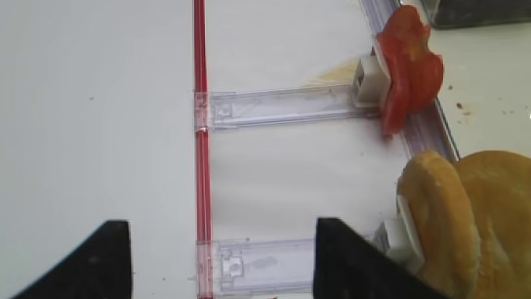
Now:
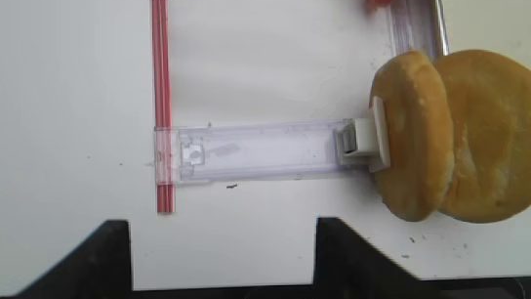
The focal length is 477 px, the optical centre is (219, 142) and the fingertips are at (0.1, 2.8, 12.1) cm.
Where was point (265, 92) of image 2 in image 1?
[297, 209]
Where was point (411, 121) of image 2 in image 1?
[433, 207]
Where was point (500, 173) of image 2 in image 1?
[530, 256]
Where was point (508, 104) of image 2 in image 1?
[521, 190]
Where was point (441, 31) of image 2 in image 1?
[452, 147]
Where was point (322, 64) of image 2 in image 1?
[349, 183]
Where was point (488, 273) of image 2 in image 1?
out of view
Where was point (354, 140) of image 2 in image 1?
[386, 239]
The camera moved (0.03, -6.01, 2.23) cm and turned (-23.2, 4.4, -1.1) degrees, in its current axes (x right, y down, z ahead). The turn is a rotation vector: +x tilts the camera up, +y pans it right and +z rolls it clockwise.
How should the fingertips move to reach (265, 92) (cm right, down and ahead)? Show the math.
Match in image 1: (297, 209)
Lens distortion: small
With the camera's turn undone = (297, 209) rotated by (23.2, -4.4, 1.1) degrees = (261, 14)
Parallax in y = 14 - 92 = -78 px
Pixels from centre = 14 - 142 = -128 px
Depth = (focal length * move down - pixels from centre * move ahead) / parallax = (477 * (-6.01) - (-128) * 2.23) / (-78) = (-2866.77 - (-285.44)) / (-78) = -2581.33 / (-78) = 33.1 cm
Right of the camera = (x - centre x) * depth / focal length = (265 - 219) * 33.1 / 477 = 3.2 cm
Down from the camera = (y - centre y) * depth / focal length = (92 - 142) * 33.1 / 477 = -3.5 cm
Offset = (right, down, depth) - fingertips = (3.2, -3.5, 33.1) - (0.1, 2.8, 12.1) = (3.1, -6.3, 21.0) cm
If I closed now, would that point be between the fingertips? no
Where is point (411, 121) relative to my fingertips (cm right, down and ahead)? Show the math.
Match in image 1: (433, 207)
Lens distortion: small
With the camera's turn undone = (433, 207) rotated by (23.2, -4.4, 1.1) degrees = (395, 15)
Parallax in y = 15 - 121 = -106 px
Pixels from centre = 15 - 142 = -127 px
Depth = (focal length * move down - pixels from centre * move ahead) / parallax = (477 * (-6.01) - (-127) * 2.23) / (-106) = (-2866.77 - (-283.21)) / (-106) = -2583.56 / (-106) = 24.4 cm
Right of the camera = (x - centre x) * depth / focal length = (411 - 219) * 24.4 / 477 = 9.8 cm
Down from the camera = (y - centre y) * depth / focal length = (121 - 142) * 24.4 / 477 = -1.1 cm
Offset = (right, down, depth) - fingertips = (9.8, -1.1, 24.4) - (0.1, 2.8, 12.1) = (9.7, -3.9, 12.3) cm
If I closed now, would that point be between the fingertips? no
